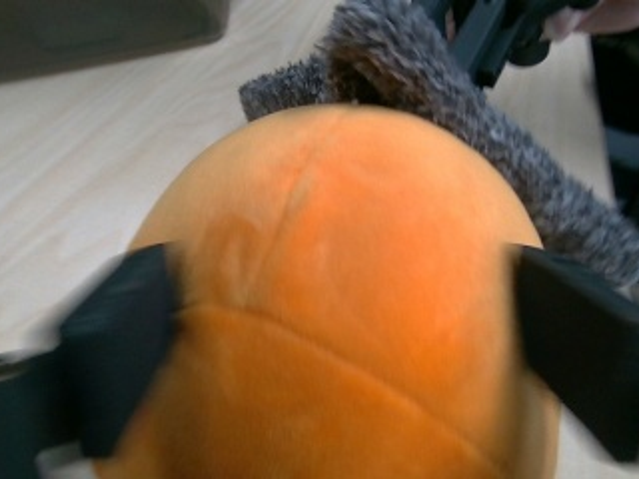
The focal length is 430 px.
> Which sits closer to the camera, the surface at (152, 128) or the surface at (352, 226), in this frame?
Going with the surface at (352, 226).
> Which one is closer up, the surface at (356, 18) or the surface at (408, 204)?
The surface at (408, 204) sits closer.
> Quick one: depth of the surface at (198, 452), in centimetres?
The camera is 7.2 cm from the surface at (198, 452).
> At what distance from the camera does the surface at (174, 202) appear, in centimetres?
I'd say 9.2 cm.
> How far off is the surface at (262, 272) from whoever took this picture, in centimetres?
About 7.7 cm from the camera.
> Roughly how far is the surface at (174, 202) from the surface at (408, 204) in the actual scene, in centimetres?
4.9 cm
